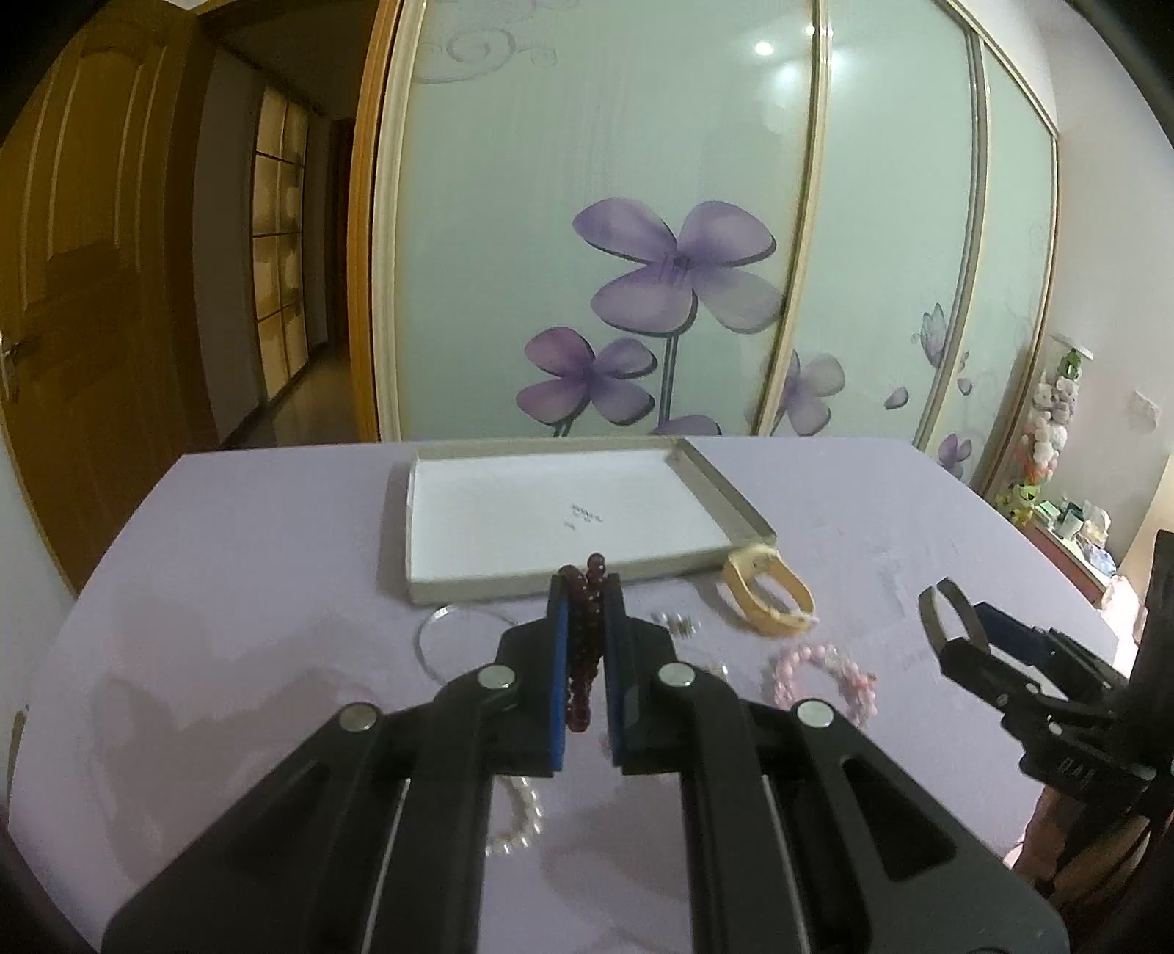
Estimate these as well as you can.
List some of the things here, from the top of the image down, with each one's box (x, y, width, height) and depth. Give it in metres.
1. white pearl bracelet: [773, 644, 105, 84]; 0.249 m
2. white pearl bracelet: [485, 776, 58, 80]; 0.176 m

